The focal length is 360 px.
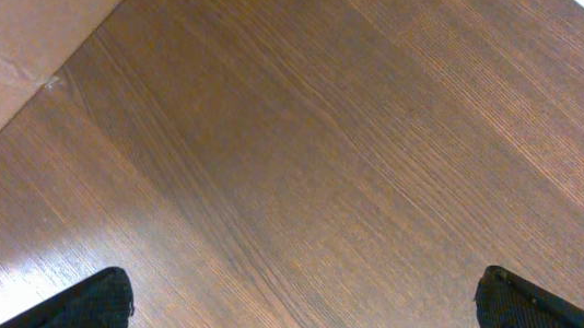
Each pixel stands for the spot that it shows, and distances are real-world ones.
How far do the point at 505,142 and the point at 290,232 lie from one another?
0.230 meters

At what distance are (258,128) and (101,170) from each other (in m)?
0.179

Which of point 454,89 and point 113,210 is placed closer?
point 454,89

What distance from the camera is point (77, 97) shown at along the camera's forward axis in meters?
0.406

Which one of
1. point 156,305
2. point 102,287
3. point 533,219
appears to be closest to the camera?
point 102,287

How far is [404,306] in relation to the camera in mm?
338

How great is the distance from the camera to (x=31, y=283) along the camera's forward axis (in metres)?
0.396

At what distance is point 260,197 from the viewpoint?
36.7 centimetres

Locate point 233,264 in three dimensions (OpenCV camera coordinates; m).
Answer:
(-0.059, 0.102, 0.365)

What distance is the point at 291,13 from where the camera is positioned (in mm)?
377

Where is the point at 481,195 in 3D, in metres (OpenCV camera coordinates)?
(0.184, 0.030, 0.335)

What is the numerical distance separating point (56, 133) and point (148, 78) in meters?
0.122

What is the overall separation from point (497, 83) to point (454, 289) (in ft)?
0.675

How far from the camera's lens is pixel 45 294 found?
1.288 ft

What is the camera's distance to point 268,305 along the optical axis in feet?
1.172

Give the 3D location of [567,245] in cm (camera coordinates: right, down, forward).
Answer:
(26.0, 7.7, 32.0)

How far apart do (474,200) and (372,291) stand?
0.132m

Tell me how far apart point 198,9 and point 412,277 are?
14.19 inches

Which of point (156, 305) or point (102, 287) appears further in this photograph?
point (156, 305)

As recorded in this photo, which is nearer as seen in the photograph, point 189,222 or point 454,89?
point 454,89

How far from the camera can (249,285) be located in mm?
361

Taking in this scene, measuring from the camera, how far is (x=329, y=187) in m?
0.357

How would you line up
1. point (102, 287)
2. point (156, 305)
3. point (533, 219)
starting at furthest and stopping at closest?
point (156, 305), point (533, 219), point (102, 287)
